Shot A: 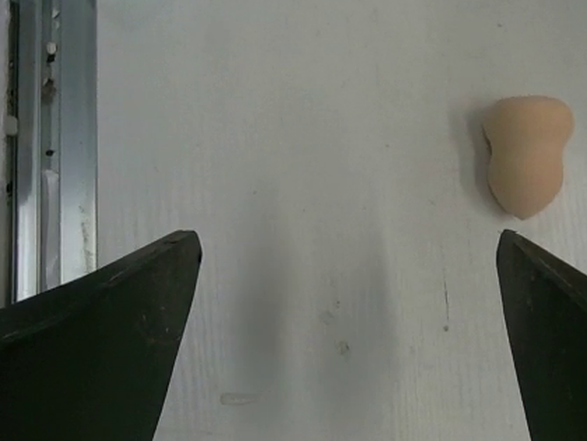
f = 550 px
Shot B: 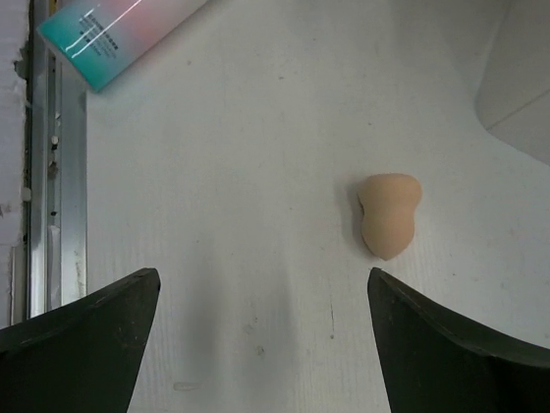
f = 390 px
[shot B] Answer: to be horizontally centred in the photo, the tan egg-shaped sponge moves left.
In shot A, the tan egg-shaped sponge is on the right.
